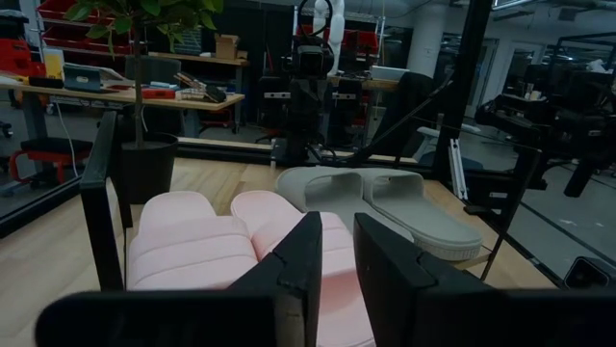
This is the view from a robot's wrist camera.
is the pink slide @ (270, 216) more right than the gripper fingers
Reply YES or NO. NO
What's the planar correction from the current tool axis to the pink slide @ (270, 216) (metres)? Move the gripper 0.054 m to the left and 0.105 m down.
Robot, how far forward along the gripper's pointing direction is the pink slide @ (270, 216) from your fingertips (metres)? The pink slide @ (270, 216): 0.213 m.
